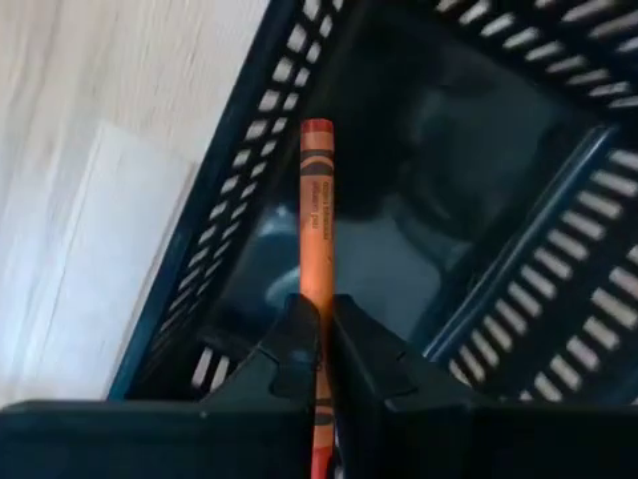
The point at [281, 55] appears at a camera distance of 86 millimetres.
From the camera's viewpoint, the closer of the orange crayon at [314, 228] and the point at [354, 177] is the orange crayon at [314, 228].
From the lens, the point at [372, 188] is about 142 millimetres away.
In this photo, of the point at [239, 322] and the point at [318, 156], the more distant one is the point at [239, 322].
